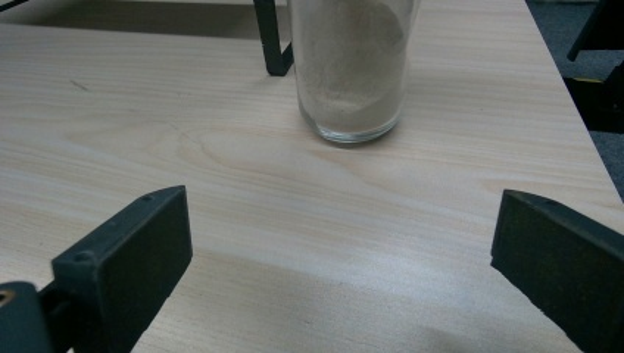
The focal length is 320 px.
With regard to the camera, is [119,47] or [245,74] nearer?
[245,74]

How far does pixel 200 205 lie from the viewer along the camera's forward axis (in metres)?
0.207

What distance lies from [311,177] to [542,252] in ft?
0.497

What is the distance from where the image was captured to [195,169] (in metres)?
0.228

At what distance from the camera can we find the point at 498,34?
346mm

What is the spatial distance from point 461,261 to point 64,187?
0.860ft

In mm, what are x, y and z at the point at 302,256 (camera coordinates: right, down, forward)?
(-5, 45, 178)

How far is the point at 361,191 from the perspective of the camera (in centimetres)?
20.7

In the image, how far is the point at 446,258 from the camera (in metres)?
0.173

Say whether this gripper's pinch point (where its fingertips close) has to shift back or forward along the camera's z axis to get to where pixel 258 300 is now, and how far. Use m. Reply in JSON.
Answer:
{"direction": "forward", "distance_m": 0.050}

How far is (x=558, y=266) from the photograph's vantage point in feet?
0.250

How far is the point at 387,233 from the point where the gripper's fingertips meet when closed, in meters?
0.086

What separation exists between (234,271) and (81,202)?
12.4 centimetres

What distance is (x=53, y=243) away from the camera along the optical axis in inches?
7.55

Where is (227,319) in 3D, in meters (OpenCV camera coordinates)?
(-0.041, 0.071, 0.156)

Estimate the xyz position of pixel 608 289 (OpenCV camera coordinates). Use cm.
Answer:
(6.1, 2.3, 6.6)

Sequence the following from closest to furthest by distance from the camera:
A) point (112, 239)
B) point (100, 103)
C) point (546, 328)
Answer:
point (112, 239) → point (546, 328) → point (100, 103)

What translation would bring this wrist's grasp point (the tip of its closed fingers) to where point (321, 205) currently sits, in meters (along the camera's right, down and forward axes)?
(-0.002, 0.012, 0.090)

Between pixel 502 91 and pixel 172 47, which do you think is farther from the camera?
pixel 172 47

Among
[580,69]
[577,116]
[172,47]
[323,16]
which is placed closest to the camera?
[323,16]

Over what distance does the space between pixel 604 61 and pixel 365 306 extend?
6.407ft

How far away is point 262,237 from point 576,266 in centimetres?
14.7

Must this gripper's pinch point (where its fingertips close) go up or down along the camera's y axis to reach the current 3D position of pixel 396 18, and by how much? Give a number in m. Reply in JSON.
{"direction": "up", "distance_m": 0.098}

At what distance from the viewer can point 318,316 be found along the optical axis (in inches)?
6.12

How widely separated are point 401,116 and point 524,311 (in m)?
0.157

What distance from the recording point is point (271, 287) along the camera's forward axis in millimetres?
167
